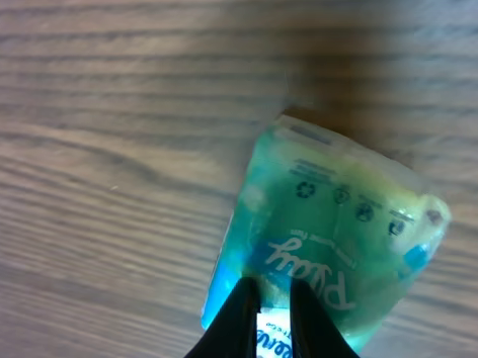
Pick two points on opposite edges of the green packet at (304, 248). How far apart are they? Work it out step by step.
Physical size ≈ 5.6 cm
Endpoints: (233, 214), (402, 297)
Apparent size = √((402 − 233)² + (297 − 214)²) = 188 px
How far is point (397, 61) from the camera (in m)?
0.09
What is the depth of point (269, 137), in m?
0.09
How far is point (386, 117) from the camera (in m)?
0.10
